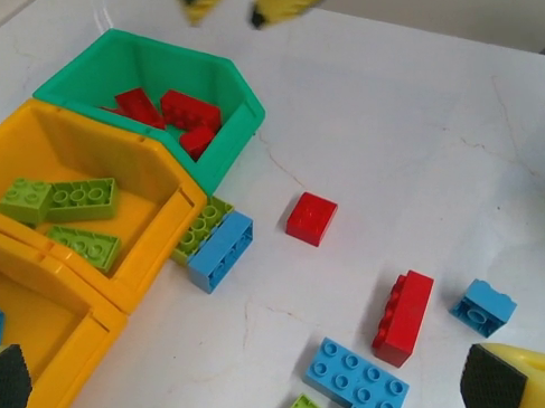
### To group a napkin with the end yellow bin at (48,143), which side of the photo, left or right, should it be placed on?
left

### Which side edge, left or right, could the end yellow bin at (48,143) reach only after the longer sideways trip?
right

